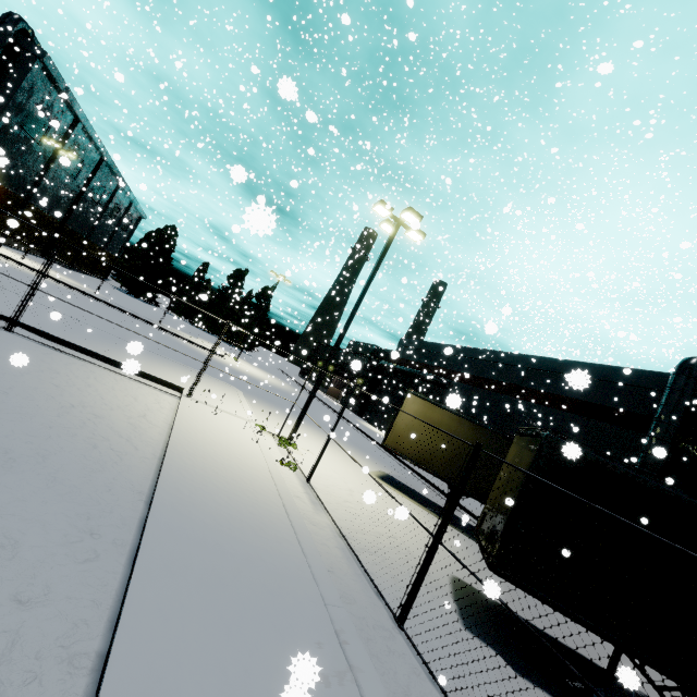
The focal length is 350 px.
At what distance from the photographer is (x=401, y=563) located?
769 centimetres

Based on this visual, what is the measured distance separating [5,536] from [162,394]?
26.8 ft

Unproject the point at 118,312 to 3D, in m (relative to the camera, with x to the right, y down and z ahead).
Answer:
(-18.88, -2.99, 28.56)

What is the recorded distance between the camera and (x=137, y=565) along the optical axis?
3879 mm

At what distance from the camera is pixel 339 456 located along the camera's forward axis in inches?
625

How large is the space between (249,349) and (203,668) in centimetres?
5936

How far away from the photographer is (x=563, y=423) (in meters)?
22.1

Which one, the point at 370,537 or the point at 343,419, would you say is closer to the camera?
the point at 370,537

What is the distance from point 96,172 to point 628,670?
61558mm

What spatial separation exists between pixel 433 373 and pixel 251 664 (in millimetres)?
32978

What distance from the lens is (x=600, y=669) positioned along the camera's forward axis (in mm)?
7703

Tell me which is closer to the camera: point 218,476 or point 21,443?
point 21,443

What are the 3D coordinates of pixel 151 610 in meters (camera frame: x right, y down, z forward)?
(-1.93, 2.58, 3.43)

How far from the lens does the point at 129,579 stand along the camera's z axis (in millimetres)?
3764

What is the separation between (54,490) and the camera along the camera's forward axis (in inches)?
183

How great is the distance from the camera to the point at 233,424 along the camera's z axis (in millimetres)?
11484

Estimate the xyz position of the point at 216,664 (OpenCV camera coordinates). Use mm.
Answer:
(-1218, 2911, 3207)

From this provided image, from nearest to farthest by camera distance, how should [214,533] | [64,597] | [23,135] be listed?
[64,597] → [214,533] → [23,135]

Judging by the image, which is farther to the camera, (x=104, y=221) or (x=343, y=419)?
(x=104, y=221)

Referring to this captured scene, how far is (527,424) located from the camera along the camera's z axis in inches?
949

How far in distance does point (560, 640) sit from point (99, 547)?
32.5 feet

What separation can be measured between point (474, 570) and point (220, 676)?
900 centimetres

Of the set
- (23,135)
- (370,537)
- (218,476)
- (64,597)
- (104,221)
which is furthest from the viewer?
(104,221)
